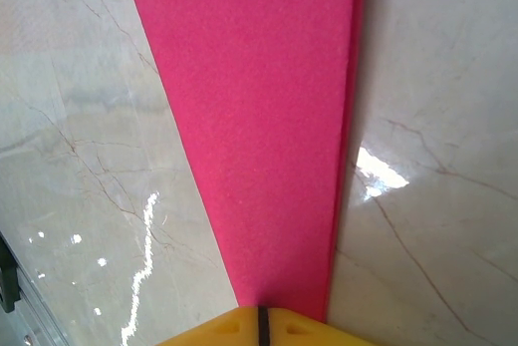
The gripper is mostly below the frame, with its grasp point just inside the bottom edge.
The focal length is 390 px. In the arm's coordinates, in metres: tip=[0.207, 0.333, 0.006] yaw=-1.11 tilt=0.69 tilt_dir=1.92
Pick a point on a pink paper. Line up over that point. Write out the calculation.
Pink paper: at (251, 23)
Spot straight below the gripper: (271, 325)
Offset right in the picture ≈ 0.000 m
Offset up in the picture ≈ 0.068 m
Picture right, in the arm's axes = (cos(yaw), sin(yaw)) = (cos(-1.11), sin(-1.11)) = (0.445, -0.896)
Picture up, in the arm's axes = (-sin(yaw), cos(yaw)) = (0.896, 0.445)
Move = offset right × picture right + offset up × picture up = 0.000 × (0.445, -0.896) + 0.068 × (0.896, 0.445) = (0.061, 0.030) m
New position = tip + move = (0.207, 0.333) + (0.061, 0.030) = (0.268, 0.363) m
Length of the move = √(0.061² + 0.030²) = 0.068 m
Lined up before moving (within 0.02 m)? 0.068 ≥ 0.02, so no
